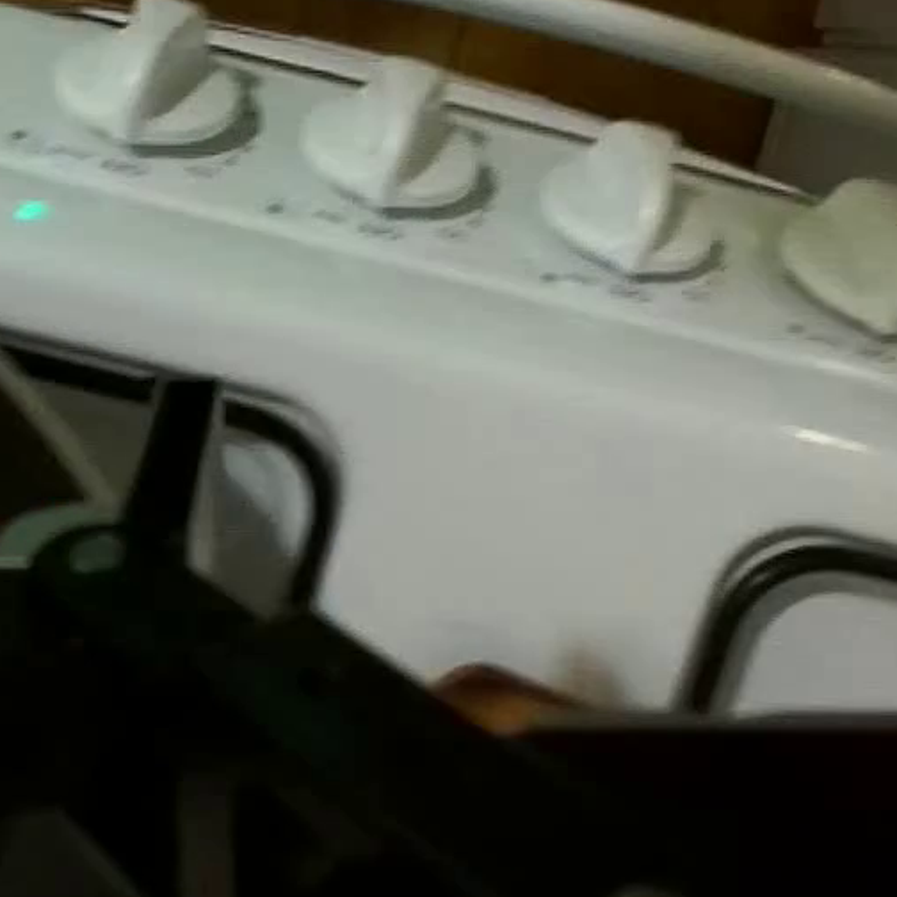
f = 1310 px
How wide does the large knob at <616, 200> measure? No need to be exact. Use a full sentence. The large knob at <616, 200> measures 3cm across.
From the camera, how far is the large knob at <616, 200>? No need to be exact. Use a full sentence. The distance from the camera to the large knob at <616, 200> comes out to 35cm.
